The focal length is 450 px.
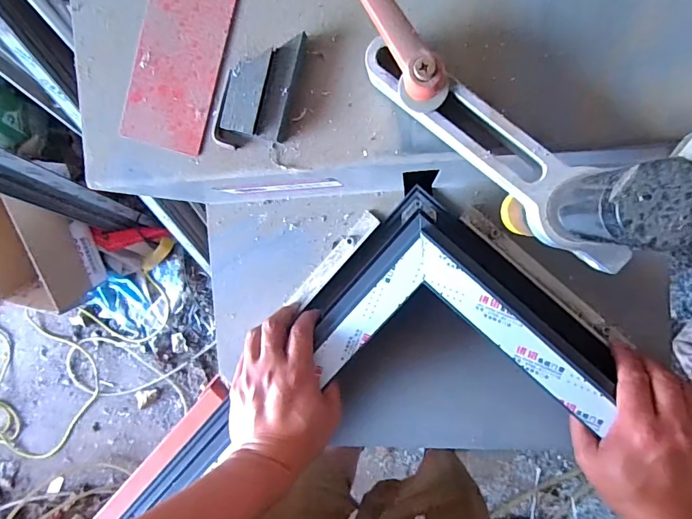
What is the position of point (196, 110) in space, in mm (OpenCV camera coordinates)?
(-107, -106, 321)

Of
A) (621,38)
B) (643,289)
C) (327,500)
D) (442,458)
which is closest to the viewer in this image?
(621,38)

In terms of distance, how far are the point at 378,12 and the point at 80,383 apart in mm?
1569

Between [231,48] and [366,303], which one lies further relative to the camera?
[366,303]

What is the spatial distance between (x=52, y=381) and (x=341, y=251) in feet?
4.680

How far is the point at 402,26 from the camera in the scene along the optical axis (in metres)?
0.238

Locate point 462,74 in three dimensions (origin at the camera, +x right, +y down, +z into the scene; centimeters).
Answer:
(7.5, -12.1, 29.7)

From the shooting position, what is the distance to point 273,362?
1.466ft

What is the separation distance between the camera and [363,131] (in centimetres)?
30.6

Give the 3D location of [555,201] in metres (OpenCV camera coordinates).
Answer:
(0.123, -0.034, 0.270)

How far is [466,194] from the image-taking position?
0.490 metres

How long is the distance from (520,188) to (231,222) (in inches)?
14.00

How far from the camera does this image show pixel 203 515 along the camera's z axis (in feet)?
1.122

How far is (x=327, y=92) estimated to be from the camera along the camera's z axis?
0.308 meters

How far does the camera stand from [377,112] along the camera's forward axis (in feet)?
0.997

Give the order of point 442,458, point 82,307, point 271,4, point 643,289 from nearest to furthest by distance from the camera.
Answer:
point 271,4 < point 643,289 < point 442,458 < point 82,307

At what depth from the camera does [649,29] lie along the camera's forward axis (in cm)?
27.8

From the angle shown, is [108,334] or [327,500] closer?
[327,500]

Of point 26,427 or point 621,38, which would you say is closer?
point 621,38

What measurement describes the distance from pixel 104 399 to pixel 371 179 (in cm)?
136.4

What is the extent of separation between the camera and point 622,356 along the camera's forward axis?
44.2 cm

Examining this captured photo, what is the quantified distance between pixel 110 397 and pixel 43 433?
0.266m

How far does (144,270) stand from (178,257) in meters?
0.106
